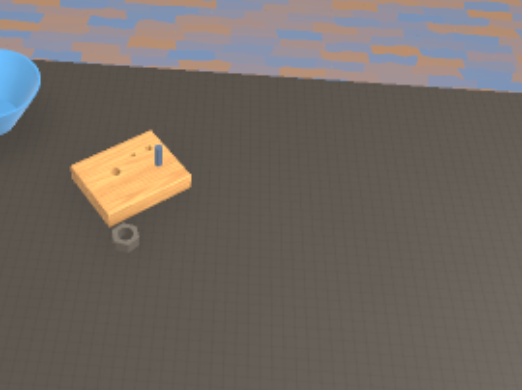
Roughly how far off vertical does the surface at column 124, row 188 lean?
90 deg
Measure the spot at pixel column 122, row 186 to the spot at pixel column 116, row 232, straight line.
43 mm
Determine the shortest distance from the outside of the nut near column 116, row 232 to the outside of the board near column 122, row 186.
9 mm
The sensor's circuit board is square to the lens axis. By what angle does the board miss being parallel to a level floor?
41 deg
